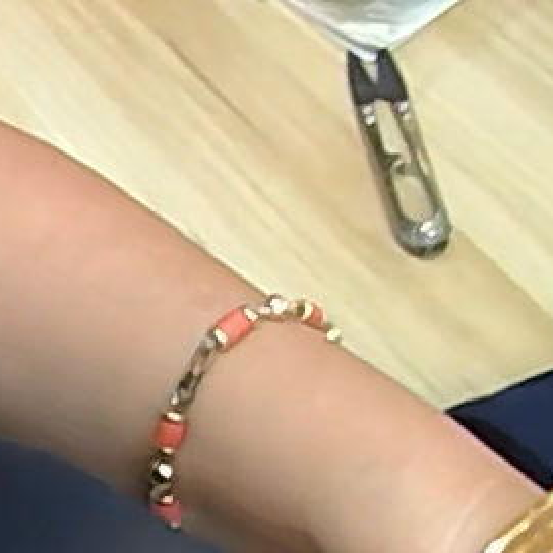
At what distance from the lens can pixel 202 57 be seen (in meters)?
0.425

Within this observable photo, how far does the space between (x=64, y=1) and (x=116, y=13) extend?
0.022m

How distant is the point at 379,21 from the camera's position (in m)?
0.426

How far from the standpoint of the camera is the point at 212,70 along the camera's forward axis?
1.387 feet

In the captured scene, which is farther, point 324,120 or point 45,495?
point 324,120

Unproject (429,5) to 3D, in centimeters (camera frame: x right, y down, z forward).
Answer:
(5.9, -10.5, 43.8)

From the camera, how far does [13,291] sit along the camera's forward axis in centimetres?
26.1

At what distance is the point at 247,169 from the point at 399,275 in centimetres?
6.6

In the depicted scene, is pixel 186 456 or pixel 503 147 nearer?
pixel 186 456

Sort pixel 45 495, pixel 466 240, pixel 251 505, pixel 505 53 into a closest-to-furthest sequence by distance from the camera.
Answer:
pixel 45 495 < pixel 251 505 < pixel 466 240 < pixel 505 53

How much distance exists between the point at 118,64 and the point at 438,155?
0.406 feet

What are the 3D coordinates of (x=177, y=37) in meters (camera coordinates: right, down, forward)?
(-0.038, -0.092, 0.431)

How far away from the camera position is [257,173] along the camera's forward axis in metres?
0.397

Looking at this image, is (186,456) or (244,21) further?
(244,21)

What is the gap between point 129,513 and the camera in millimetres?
190

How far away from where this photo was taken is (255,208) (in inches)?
15.38

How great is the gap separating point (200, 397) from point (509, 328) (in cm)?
16.0

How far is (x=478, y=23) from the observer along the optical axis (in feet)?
1.456

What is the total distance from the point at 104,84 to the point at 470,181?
138mm

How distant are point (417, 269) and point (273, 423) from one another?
0.546 ft

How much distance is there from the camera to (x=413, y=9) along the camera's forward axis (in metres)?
0.431

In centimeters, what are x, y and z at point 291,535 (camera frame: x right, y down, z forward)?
(0.3, 4.9, 21.7)

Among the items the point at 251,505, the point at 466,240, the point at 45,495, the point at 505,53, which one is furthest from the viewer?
the point at 505,53
